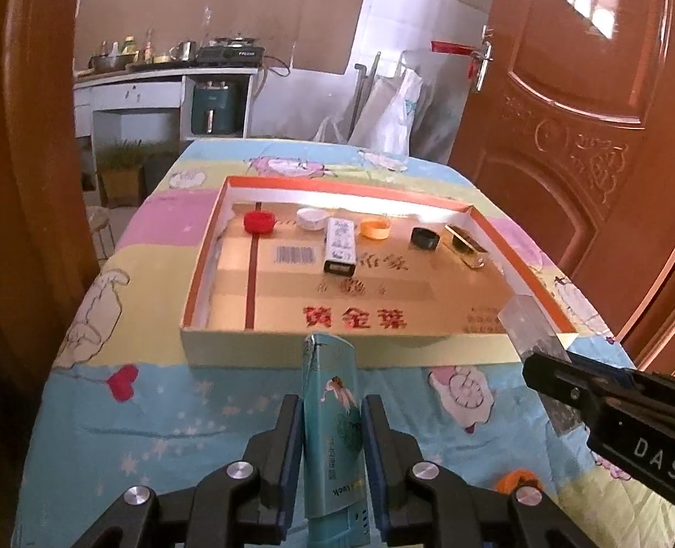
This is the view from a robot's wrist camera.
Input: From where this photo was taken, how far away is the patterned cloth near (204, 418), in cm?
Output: approx. 16.1 cm
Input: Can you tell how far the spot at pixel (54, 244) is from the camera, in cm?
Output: approx. 17.3 cm
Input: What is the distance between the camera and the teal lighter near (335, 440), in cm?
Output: approx. 10.5 cm
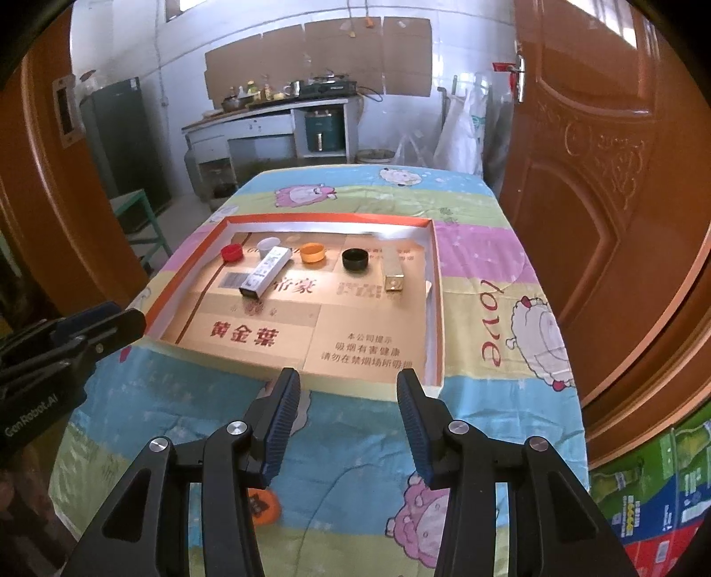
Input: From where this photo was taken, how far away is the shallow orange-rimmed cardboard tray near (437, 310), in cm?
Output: approx. 23.1 cm
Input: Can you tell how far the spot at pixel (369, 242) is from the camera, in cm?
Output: approx. 34.5 cm
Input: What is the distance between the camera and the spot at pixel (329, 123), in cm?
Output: approx. 144.2 cm
